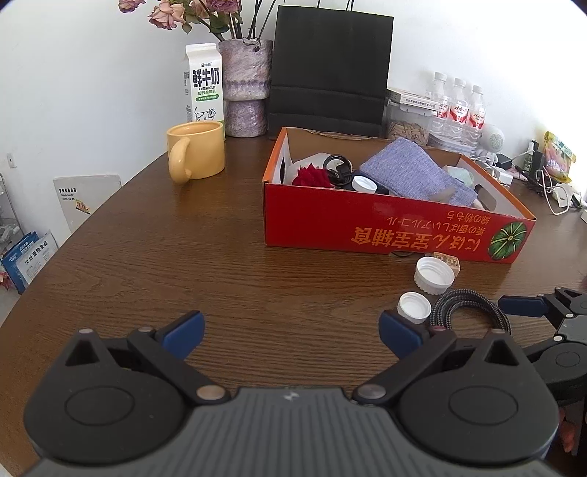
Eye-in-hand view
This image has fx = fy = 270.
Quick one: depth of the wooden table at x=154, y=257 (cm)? 26.0
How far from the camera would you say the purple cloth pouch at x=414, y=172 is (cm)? 31.4
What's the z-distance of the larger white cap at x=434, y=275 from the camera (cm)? 24.1
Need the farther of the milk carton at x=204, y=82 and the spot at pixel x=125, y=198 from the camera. milk carton at x=204, y=82
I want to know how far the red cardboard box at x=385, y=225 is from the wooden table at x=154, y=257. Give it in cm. 23.6
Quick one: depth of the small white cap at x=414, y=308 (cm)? 21.1
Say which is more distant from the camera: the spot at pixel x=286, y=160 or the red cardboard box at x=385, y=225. spot at pixel x=286, y=160
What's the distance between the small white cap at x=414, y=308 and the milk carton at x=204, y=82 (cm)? 55.8
